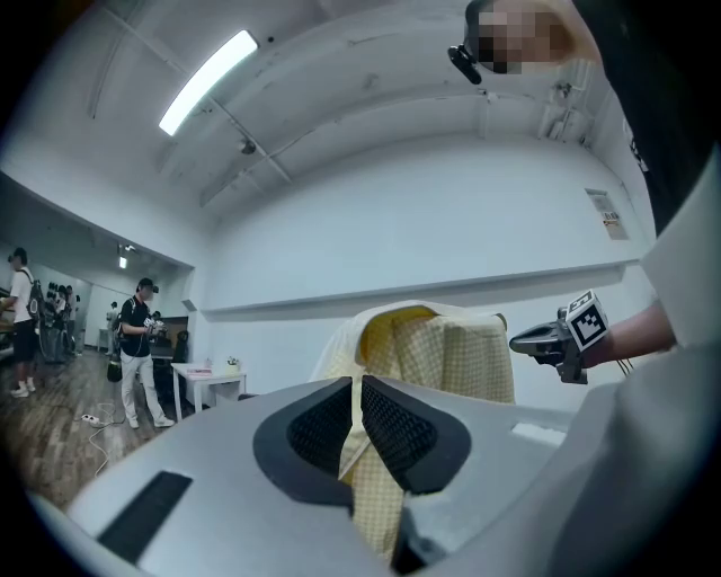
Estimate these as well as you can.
### From where the camera is, is the cloth at x=434, y=354 the more distant one compared to the spot at pixel x=404, y=162? Return a boolean.
false

### Which of the spot at pixel x=487, y=256 and the spot at pixel x=246, y=287 is at the front, depth-wise? Answer in a sentence.
Of the spot at pixel x=246, y=287 and the spot at pixel x=487, y=256, the one nearer the lens is the spot at pixel x=487, y=256.

### Is it the case that the spot at pixel x=444, y=245 is closer to the camera than the spot at pixel x=231, y=251? Return a boolean.
true

### Check the photo: how much farther is the spot at pixel x=238, y=204 than the spot at pixel x=474, y=245? Answer in a sentence.
Depth-wise, the spot at pixel x=238, y=204 exceeds the spot at pixel x=474, y=245 by 1.24 meters.

### what's the real distance the cloth at x=434, y=354 to the spot at pixel x=238, y=204
Answer in a sentence.
Going straight from the cloth at x=434, y=354 to the spot at pixel x=238, y=204 covers 3.28 meters.

